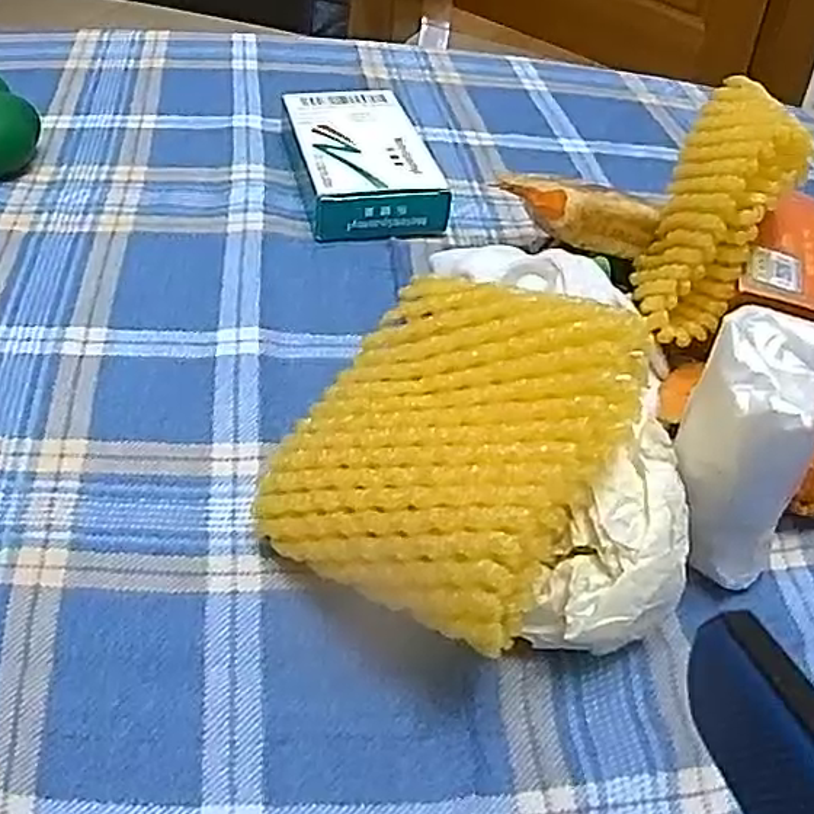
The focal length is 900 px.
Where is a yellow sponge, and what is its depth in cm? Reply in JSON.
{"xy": [430, 481], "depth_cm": 18.5}
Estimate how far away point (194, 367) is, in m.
0.268
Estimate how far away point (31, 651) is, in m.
0.191
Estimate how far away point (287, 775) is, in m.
0.174
